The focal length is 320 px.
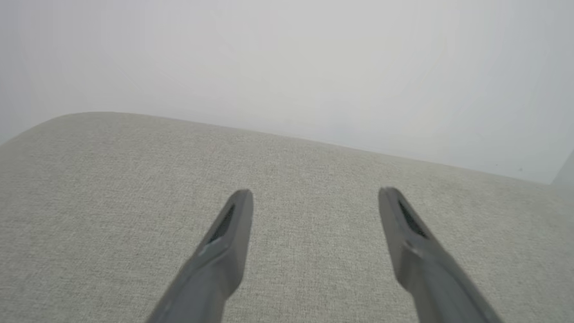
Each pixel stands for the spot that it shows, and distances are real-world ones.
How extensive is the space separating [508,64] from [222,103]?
1.891ft

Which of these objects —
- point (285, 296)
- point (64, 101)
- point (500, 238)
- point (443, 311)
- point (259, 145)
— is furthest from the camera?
point (64, 101)

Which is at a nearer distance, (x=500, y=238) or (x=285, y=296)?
(x=285, y=296)

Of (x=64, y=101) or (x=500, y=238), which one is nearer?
(x=500, y=238)

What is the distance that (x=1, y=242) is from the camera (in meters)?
0.261

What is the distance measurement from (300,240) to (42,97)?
61.6 centimetres

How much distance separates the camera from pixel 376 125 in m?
0.657

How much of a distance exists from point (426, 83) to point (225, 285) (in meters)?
0.633

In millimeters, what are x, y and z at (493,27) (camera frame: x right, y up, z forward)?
(391, 254, 553)

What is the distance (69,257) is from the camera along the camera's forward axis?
25.5cm

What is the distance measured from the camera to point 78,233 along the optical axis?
0.276 m

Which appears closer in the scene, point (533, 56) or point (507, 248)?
point (507, 248)

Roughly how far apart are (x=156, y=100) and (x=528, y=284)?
25.23 inches

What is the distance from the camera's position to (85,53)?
1.935ft

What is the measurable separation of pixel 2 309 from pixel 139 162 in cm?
18.9

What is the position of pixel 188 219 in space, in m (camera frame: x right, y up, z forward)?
(-0.089, -0.052, 0.301)

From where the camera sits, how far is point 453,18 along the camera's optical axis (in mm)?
547

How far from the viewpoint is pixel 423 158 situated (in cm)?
69.5

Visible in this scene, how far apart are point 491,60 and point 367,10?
0.275 meters

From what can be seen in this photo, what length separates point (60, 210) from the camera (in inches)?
11.72

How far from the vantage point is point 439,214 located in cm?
35.6

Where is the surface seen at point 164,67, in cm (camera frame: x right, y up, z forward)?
(-22.4, 17.4, 60.2)

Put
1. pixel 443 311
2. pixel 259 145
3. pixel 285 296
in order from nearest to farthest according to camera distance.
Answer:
pixel 443 311, pixel 285 296, pixel 259 145
